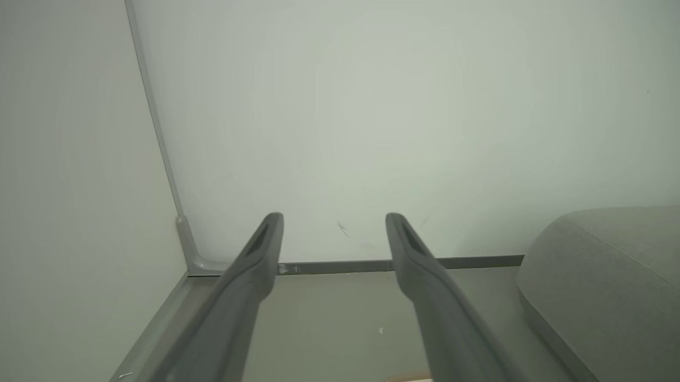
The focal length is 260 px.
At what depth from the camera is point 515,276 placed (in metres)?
0.849

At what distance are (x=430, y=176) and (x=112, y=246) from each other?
775mm

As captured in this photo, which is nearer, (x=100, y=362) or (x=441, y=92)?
(x=100, y=362)

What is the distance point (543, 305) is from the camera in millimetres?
573

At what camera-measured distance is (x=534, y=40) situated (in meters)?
0.619

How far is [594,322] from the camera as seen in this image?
44.8 centimetres

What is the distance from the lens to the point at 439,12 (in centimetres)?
59.1

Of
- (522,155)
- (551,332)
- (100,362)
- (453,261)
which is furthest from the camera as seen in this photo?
(453,261)

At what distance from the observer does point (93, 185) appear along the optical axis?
459 millimetres

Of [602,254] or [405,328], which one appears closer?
[602,254]

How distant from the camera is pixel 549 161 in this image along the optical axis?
753 mm

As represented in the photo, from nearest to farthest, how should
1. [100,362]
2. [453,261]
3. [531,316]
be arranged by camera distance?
[100,362] → [531,316] → [453,261]

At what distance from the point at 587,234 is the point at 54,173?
96.4 centimetres

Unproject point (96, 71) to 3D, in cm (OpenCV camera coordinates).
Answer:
(-46.2, -21.8, 46.7)

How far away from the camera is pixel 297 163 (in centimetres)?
71.9

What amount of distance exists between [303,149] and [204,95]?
0.282 metres

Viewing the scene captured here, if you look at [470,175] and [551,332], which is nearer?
[551,332]

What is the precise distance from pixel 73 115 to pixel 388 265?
2.778ft

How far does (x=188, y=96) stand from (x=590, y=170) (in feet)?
3.846

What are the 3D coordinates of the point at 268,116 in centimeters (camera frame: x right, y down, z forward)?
(-18.5, -17.9, 67.0)

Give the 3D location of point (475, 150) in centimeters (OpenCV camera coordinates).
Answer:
(38.3, -9.8, 73.0)

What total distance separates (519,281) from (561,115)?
47.2cm

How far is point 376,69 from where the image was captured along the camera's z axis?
0.637m
